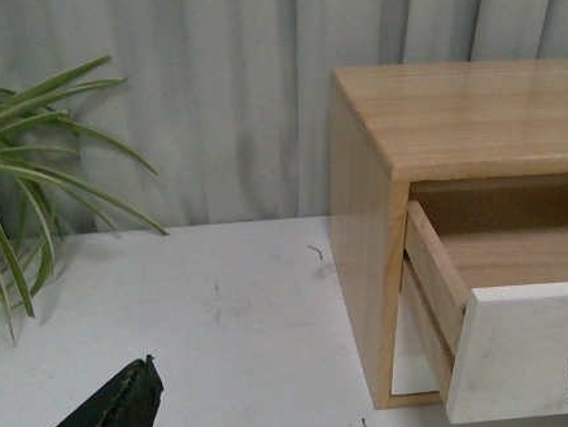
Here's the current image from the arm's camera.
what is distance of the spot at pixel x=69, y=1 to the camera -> ~518 millimetres
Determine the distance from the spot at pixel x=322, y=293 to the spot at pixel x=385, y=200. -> ~232 millimetres
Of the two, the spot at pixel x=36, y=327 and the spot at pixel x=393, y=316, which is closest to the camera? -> the spot at pixel x=393, y=316
